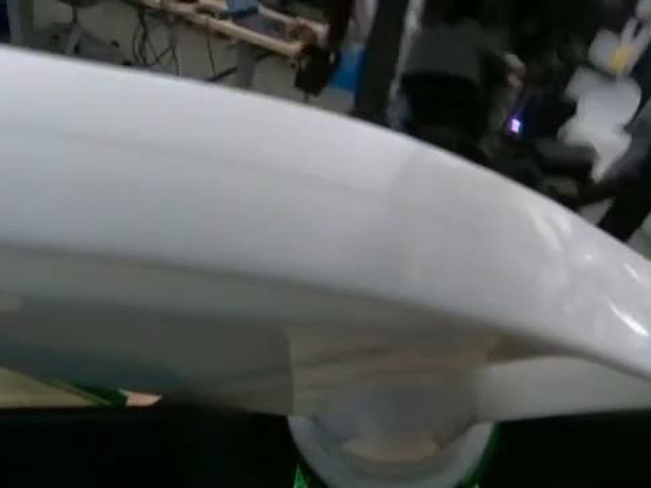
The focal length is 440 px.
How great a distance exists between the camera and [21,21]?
7.883ft

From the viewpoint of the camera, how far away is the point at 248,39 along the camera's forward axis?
1804 millimetres

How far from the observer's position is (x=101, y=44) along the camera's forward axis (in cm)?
314.7

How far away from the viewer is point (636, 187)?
0.533 metres

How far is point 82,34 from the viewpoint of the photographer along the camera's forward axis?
3.120 meters

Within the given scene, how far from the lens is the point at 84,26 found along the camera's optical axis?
3.135 m

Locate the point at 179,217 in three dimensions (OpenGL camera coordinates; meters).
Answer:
(-0.013, 0.002, -0.041)

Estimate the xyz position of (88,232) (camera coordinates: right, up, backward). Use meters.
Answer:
(-0.021, 0.001, -0.039)

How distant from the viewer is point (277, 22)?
2002mm

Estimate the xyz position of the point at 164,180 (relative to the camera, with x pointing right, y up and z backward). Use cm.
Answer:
(-1.5, 0.6, -4.1)

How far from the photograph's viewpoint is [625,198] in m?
0.543

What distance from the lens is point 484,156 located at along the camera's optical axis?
0.902 ft
